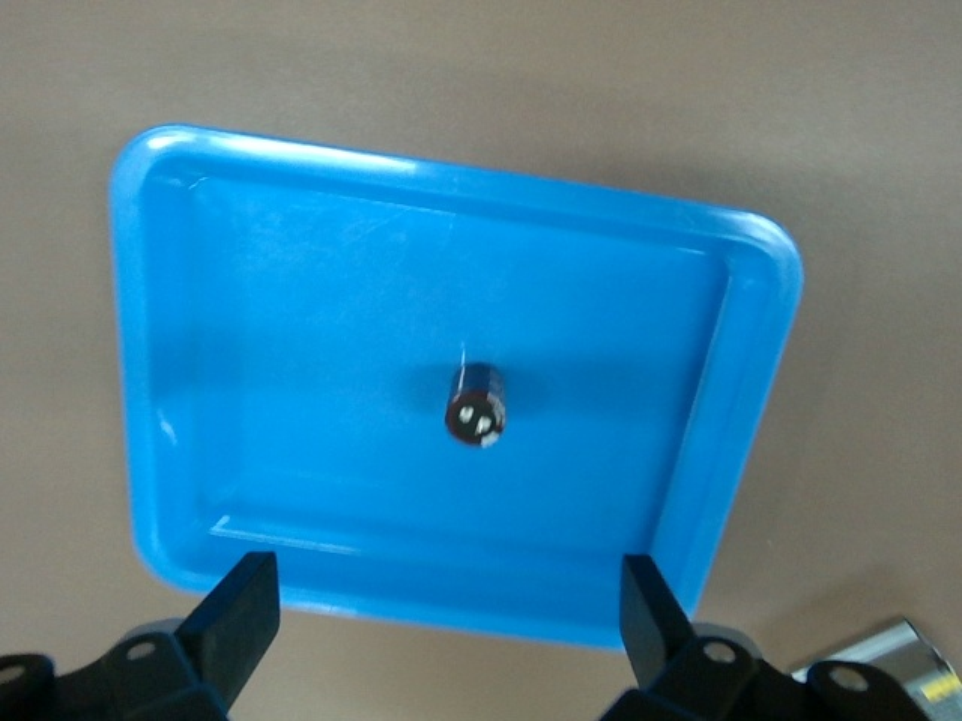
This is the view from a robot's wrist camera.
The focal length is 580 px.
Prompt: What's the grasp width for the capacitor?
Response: 2.8 cm

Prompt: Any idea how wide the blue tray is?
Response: 33.0 cm

